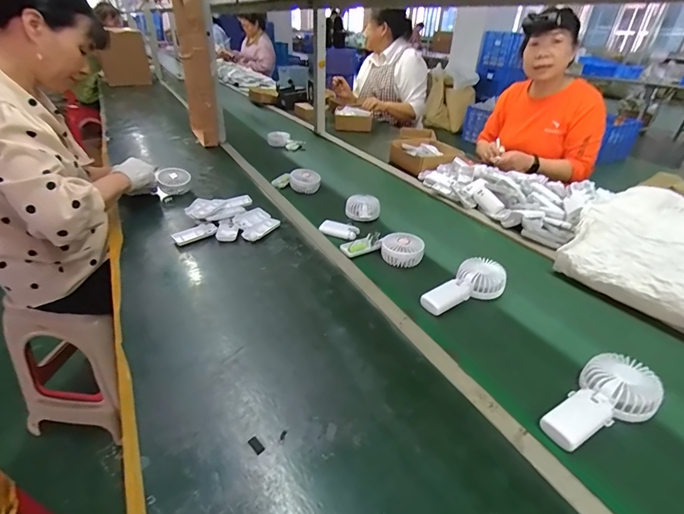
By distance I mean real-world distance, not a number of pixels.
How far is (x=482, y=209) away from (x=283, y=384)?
727 mm

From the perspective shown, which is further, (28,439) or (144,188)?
(28,439)

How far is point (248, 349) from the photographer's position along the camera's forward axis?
22.89 inches

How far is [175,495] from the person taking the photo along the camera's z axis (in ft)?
1.317

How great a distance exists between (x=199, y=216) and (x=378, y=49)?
161.0 centimetres

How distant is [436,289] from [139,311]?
51.9 centimetres

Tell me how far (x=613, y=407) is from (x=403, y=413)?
26.5 centimetres

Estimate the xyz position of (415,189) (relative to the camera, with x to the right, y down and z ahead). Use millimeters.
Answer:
(244, -224, 1247)

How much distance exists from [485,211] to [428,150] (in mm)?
402

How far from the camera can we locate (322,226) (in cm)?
89.2

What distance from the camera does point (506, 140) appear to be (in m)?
1.409

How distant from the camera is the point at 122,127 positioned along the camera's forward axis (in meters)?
1.555

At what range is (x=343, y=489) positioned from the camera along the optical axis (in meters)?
0.407

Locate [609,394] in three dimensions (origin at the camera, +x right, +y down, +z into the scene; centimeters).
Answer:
(34.8, 17.8, 48.5)

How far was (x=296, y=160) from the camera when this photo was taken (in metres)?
1.439

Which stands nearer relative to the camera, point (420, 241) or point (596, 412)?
point (596, 412)

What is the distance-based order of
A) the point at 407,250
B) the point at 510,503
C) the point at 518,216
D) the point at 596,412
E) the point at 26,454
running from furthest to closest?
the point at 26,454 → the point at 518,216 → the point at 407,250 → the point at 596,412 → the point at 510,503

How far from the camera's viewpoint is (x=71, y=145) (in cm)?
95.3

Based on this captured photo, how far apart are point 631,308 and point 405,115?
4.916 ft

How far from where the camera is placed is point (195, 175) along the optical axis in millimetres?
1103

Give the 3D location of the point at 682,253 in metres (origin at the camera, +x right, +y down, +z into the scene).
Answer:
(0.619, -0.007, 0.679)

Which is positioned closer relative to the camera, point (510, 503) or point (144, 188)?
point (510, 503)

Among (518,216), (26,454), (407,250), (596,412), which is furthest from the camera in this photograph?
(26,454)
